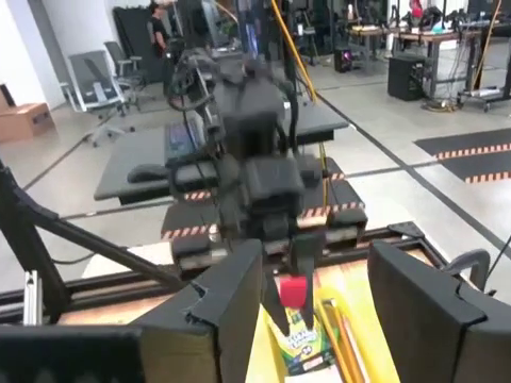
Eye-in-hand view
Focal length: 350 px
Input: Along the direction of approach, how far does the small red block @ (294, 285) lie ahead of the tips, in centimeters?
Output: 14.5 centimeters
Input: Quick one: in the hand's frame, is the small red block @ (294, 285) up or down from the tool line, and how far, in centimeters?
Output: down: 11.5 centimeters
